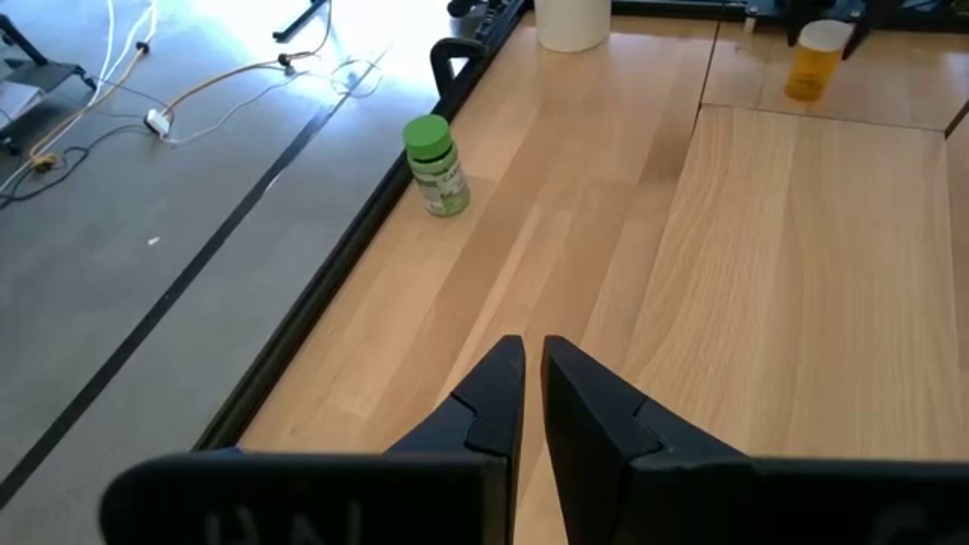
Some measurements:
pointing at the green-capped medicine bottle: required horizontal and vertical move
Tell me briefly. Needs 6.6 cm left and 1.7 cm up to point at the green-capped medicine bottle.
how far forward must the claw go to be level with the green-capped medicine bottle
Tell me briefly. 36.3 cm forward.
